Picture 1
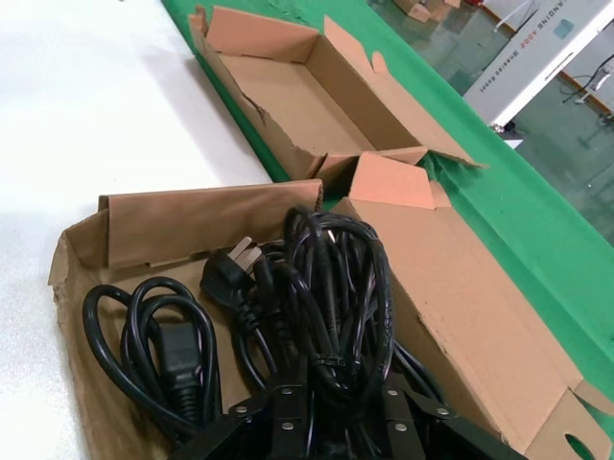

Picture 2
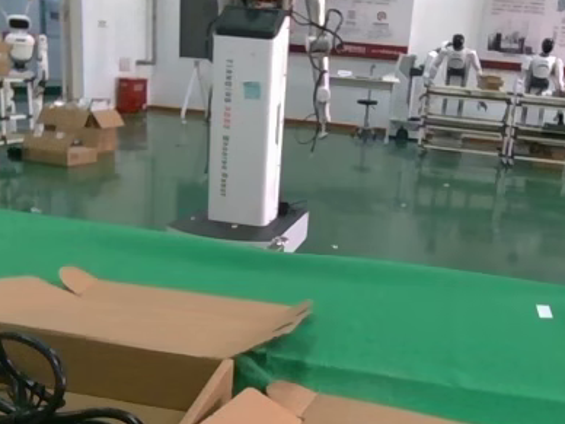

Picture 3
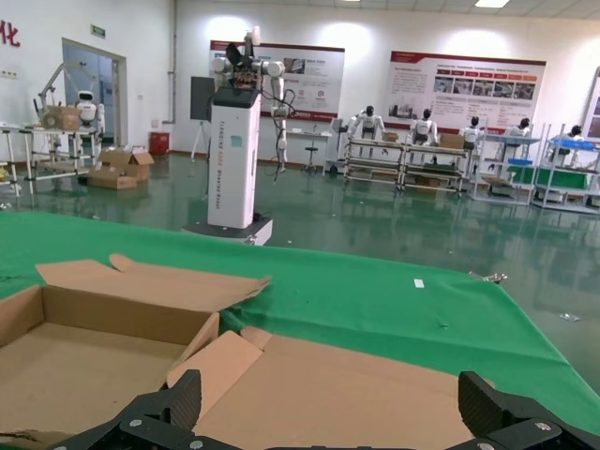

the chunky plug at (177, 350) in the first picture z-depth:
207 millimeters.
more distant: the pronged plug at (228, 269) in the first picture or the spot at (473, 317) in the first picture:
The spot at (473, 317) in the first picture.
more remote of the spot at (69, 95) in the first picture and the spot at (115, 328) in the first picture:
The spot at (69, 95) in the first picture.
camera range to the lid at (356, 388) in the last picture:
395 millimeters.
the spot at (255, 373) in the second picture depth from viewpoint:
494 millimeters.
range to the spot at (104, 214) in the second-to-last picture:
3633 millimeters.
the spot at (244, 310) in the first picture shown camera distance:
245 millimeters.
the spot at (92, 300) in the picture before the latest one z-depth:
653 millimeters.
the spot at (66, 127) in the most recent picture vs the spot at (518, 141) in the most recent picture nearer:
The spot at (66, 127) in the most recent picture.
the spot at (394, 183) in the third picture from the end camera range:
400 millimeters.
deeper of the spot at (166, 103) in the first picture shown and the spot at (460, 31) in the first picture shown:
The spot at (460, 31) in the first picture shown.
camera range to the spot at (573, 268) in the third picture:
3239 millimeters.
